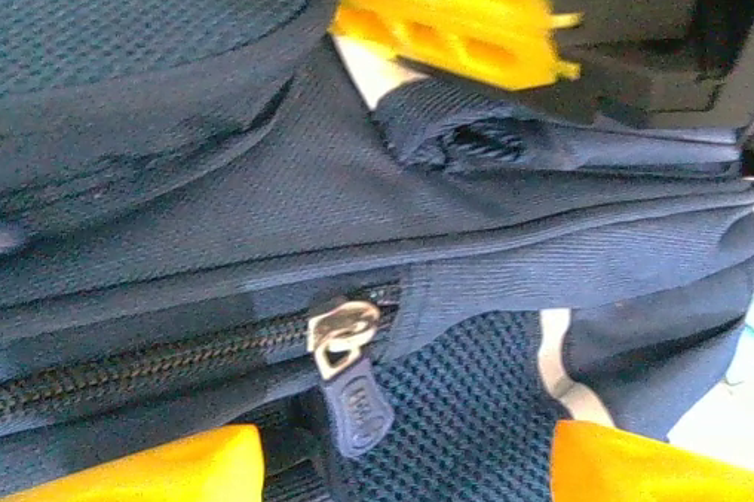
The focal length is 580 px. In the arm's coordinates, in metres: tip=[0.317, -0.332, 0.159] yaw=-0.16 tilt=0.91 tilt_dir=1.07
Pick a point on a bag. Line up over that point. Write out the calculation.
Bag: pixel (143, 110)
Where the gripper would land: (328, 462)
Offset right in the picture ~ -0.046 m
Offset up in the picture ~ 0.044 m
Picture right, in the arm's axes = (cos(yaw), sin(yaw)) = (cos(-0.16), sin(-0.16)) = (0.987, -0.159)
Picture up, in the arm's axes = (-sin(yaw), cos(yaw)) = (0.159, 0.987)
Move = offset right * picture right + offset up * picture up = -0.046 * (0.987, -0.159) + 0.044 * (0.159, 0.987) = (-0.038, 0.051) m
Target = tip + move = (0.317, -0.332) + (-0.038, 0.051) = (0.279, -0.281) m
Distance to move = sqrt((-0.038)**2 + 0.051**2) = 0.064 m
Lined up to begin with (within 0.02 m)? 0.064 >= 0.02, so no
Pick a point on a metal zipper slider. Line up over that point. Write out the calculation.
Metal zipper slider: pixel (340, 385)
Where the gripper would land: (328, 462)
Offset right in the picture ~ -0.004 m
Offset up in the picture ~ 0.014 m
Picture right, in the arm's axes = (cos(yaw), sin(yaw)) = (cos(-0.16), sin(-0.16)) = (0.987, -0.159)
Picture up, in the arm's axes = (-sin(yaw), cos(yaw)) = (0.159, 0.987)
Move = offset right * picture right + offset up * picture up = -0.004 * (0.987, -0.159) + 0.014 * (0.159, 0.987) = (-0.002, 0.014) m
Target = tip + move = (0.317, -0.332) + (-0.002, 0.014) = (0.315, -0.318) m
Distance to move = sqrt((-0.002)**2 + 0.014**2) = 0.014 m
Lined up to begin with (within 0.02 m)? 0.014 < 0.02, so yes
